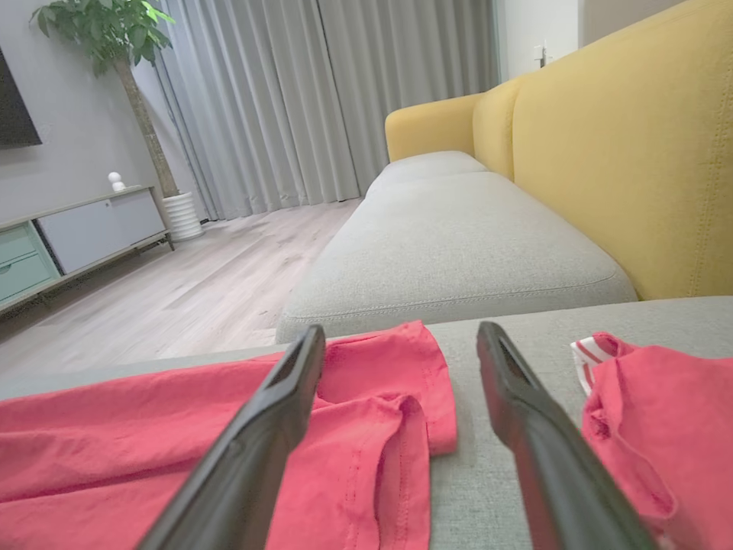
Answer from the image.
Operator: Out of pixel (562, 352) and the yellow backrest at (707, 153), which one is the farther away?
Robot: the yellow backrest at (707, 153)
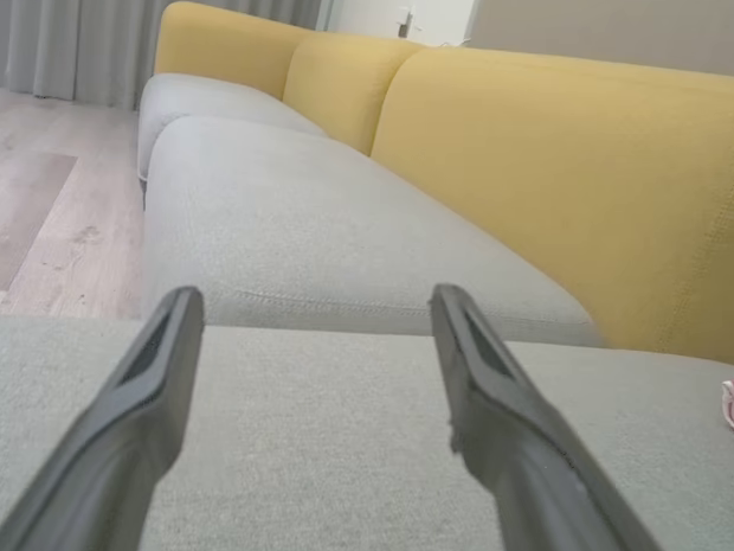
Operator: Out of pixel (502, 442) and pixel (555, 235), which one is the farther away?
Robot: pixel (555, 235)
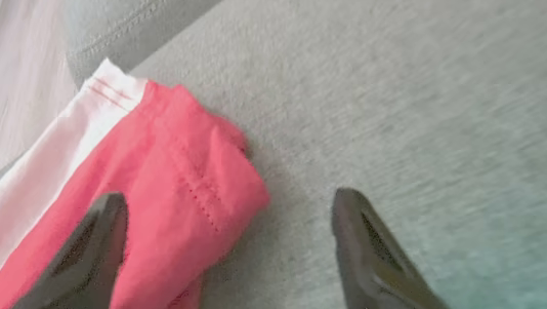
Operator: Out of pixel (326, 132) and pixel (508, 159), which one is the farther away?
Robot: pixel (326, 132)
